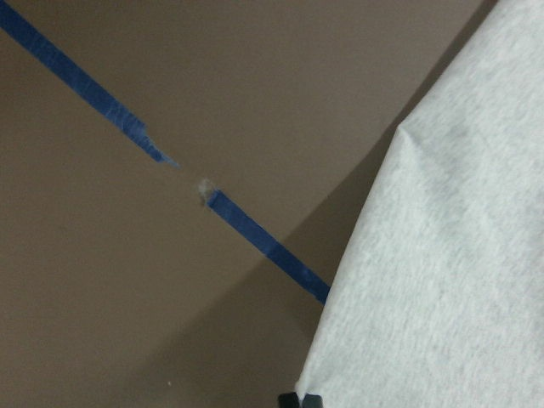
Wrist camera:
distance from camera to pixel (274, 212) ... 212 mm
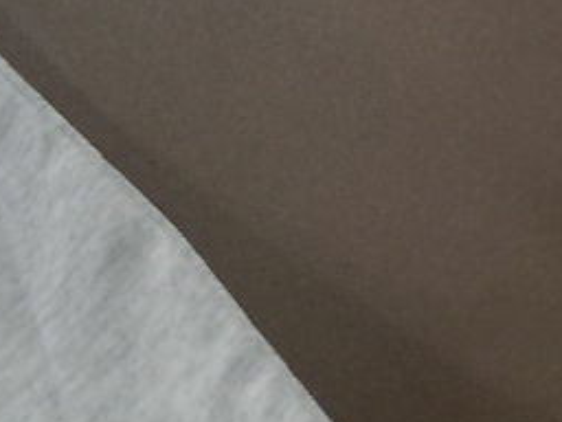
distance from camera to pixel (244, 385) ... 207 mm
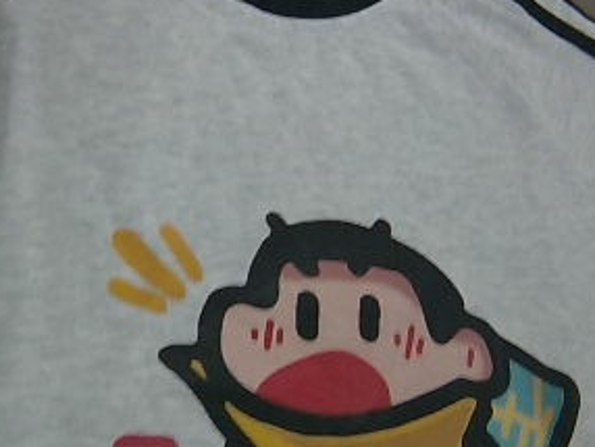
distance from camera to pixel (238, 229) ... 354 mm
